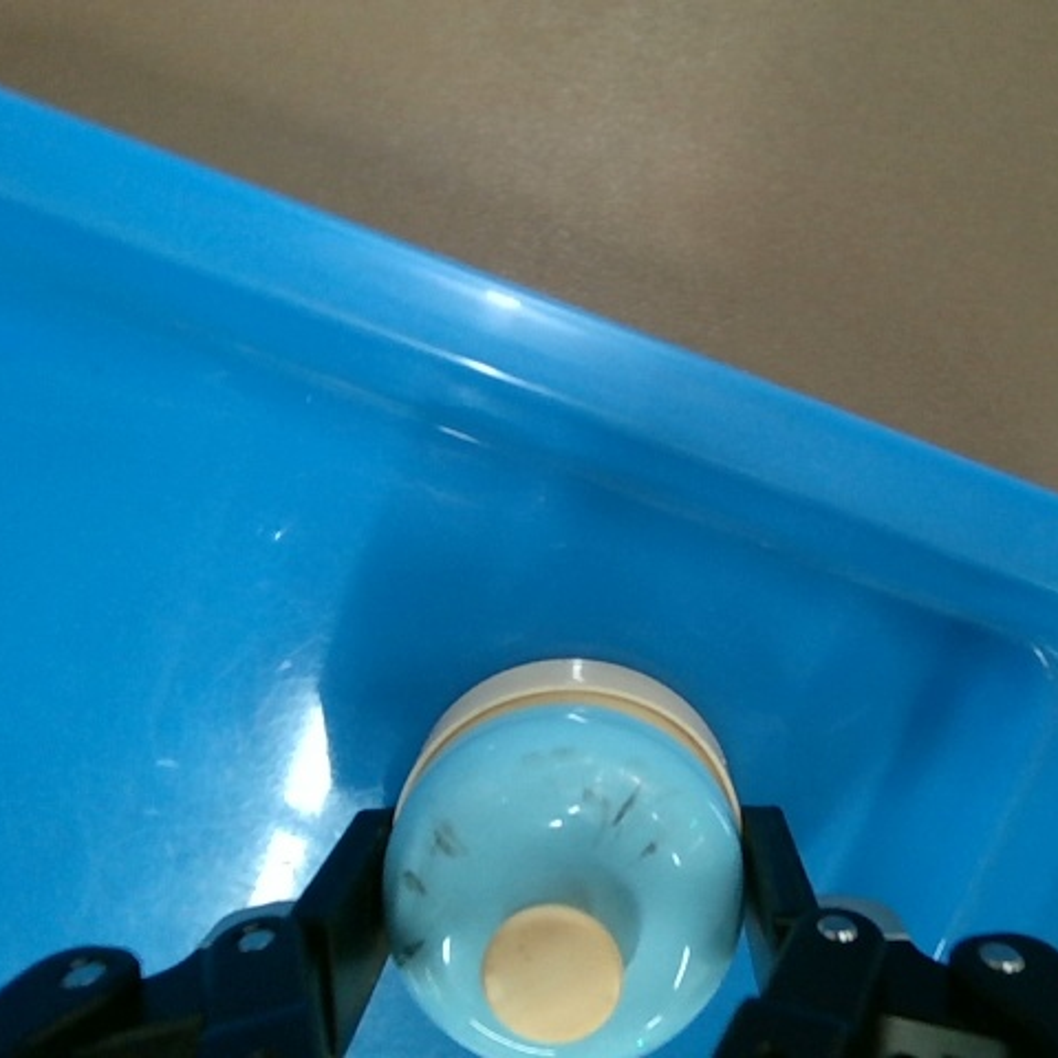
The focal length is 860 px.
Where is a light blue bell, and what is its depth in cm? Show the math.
Location: (565, 871)
Endpoints: (386, 858), (741, 858)
Apparent span = 741 - 386 = 355 px
Real span: about 5.2 cm
Distance from the camera = focal length * real span / apparent span = 860 * 5.2 / 355 = 12.6 cm
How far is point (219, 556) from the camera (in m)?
0.153
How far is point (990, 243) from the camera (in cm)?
15.0
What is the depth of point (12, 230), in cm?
12.9
